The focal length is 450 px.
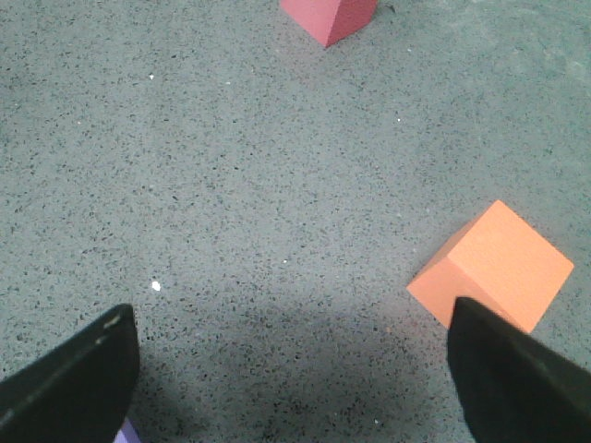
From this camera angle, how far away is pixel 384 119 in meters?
0.384

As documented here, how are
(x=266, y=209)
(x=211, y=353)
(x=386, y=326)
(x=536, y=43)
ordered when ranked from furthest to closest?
1. (x=536, y=43)
2. (x=266, y=209)
3. (x=386, y=326)
4. (x=211, y=353)

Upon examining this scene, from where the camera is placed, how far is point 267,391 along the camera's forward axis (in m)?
0.268

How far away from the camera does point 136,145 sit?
0.326 meters

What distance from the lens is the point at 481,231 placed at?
275 millimetres

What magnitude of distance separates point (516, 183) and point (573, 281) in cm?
8.8

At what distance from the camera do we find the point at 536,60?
1.513ft

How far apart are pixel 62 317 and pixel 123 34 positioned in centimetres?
22.9

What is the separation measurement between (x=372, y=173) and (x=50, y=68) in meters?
0.255

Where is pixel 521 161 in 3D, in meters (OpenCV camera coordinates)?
(0.196, -0.043, 0.393)

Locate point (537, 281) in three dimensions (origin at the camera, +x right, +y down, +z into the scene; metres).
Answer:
(0.142, 0.041, 0.266)

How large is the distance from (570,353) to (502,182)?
0.452 ft

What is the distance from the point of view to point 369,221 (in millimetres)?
335

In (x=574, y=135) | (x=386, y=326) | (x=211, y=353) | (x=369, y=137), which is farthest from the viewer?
(x=574, y=135)

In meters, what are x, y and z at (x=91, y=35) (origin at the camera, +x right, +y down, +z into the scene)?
(-0.159, -0.139, 0.363)

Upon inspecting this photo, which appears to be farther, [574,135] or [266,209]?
[574,135]

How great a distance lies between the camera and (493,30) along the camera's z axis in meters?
0.470

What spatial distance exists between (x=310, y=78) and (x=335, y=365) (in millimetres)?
235

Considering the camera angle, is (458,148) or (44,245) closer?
(44,245)

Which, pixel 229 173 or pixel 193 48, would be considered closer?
pixel 229 173

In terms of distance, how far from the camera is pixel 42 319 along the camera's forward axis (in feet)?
0.860

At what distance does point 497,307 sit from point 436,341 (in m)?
0.059

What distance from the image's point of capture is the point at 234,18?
15.87 inches
